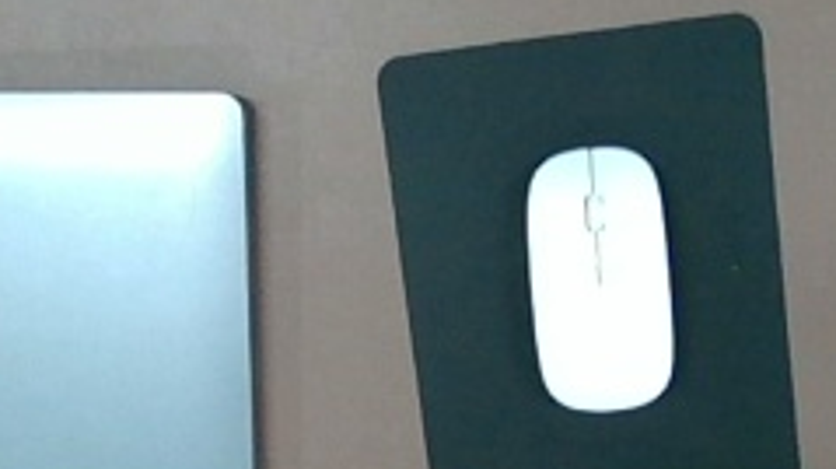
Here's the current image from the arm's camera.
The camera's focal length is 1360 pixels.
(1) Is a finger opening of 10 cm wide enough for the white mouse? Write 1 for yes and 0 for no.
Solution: 1
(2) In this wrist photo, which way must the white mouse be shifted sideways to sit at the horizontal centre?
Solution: left
